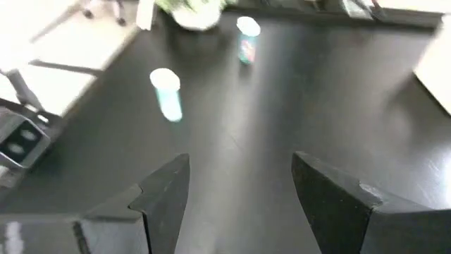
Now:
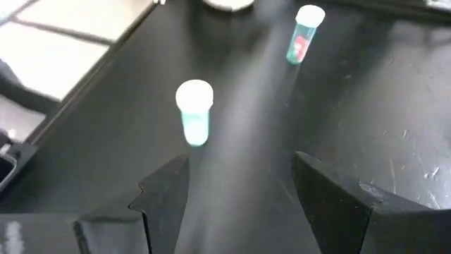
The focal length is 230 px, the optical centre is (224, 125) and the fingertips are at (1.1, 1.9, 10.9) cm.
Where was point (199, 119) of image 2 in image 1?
[171, 96]
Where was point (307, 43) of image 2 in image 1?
[252, 46]
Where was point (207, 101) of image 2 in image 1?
[174, 82]
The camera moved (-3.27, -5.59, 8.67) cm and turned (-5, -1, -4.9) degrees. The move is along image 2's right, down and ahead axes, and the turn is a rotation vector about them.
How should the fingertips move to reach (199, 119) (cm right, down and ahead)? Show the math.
Same point in image 1: (171, 96)
Lens distortion: small
Corrected for the turn = (171, 96) rotated by (5, 1, 4.9) degrees = (178, 71)
Shift in y = 71 − 119 = -48 px
Pixels from centre = 71 − 125 = -54 px
Depth = (focal length × move down − pixels from centre × move ahead) / shift = (230 × (-5.59) − (-54) × 8.67) / (-48) = (-1285.7 − (-468.18)) / (-48) = -817.52 / (-48) = 17.0 cm
Right of the camera = (x − centre x) × depth / focal length = (199 − 224) × 17.0 / 230 = -1.8 cm
Down from the camera = (y − centre y) × depth / focal length = (119 − 125) × 17.0 / 230 = -0.4 cm
Offset = (right, down, depth) − fingertips = (-1.8, -0.4, 17.0) − (1.1, 1.9, 10.9) = (-2.9, -2.3, 6.1) cm
Between the fingers? no
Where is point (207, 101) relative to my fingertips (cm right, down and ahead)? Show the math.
Same point in image 1: (174, 82)
Lens distortion: small
Corrected for the turn = (174, 82) rotated by (5, 1, 4.9) degrees = (182, 57)
Shift in y = 57 − 101 = -44 px
Pixels from centre = 57 − 125 = -68 px
Depth = (focal length × move down − pixels from centre × move ahead) / shift = (230 × (-5.59) − (-68) × 8.67) / (-44) = (-1285.7 − (-589.56)) / (-44) = -696.14 / (-44) = 15.8 cm
Right of the camera = (x − centre x) × depth / focal length = (207 − 224) × 15.8 / 230 = -1.2 cm
Down from the camera = (y − centre y) × depth / focal length = (101 − 125) × 15.8 / 230 = -1.6 cm
Offset = (right, down, depth) − fingertips = (-1.2, -1.6, 15.8) − (1.1, 1.9, 10.9) = (-2.3, -3.5, 4.9) cm
Between the fingers? no
